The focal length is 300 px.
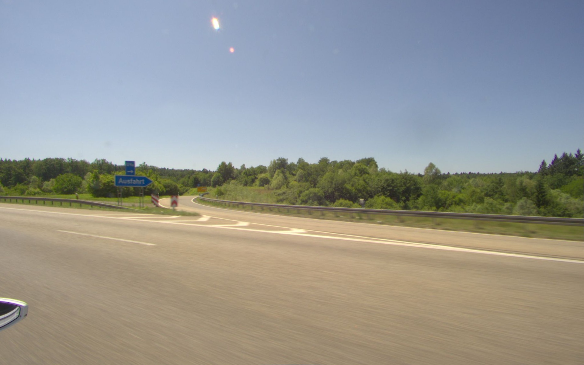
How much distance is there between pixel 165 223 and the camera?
43.8 ft

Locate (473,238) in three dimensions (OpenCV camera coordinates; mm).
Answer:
(6513, 1749, 10758)

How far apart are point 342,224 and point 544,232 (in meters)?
8.84

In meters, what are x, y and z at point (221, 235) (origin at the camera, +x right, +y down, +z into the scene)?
(-2.33, 1.51, 9.77)

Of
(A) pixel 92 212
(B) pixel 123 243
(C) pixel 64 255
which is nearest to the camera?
(C) pixel 64 255

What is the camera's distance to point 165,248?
304 inches

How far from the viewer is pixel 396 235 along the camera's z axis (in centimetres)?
1046

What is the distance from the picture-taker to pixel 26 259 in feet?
21.4

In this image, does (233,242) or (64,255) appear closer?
(64,255)

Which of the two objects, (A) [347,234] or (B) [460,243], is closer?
(B) [460,243]

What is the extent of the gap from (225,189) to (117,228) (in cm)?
5176

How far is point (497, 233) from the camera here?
43.2ft

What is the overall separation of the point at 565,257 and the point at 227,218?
533 inches

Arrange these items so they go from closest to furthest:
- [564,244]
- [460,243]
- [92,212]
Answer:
1. [460,243]
2. [564,244]
3. [92,212]

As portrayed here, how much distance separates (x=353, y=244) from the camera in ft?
28.1

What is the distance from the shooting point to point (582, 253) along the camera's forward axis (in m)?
7.83

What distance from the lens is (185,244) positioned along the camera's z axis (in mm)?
8324

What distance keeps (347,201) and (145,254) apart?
69.9 meters

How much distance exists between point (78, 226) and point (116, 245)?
5.62 meters

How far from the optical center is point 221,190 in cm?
6010

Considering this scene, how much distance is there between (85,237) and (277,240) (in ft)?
20.0

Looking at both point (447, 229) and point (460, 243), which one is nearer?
point (460, 243)

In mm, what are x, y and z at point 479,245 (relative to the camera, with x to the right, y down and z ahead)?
(5468, 1613, 8731)
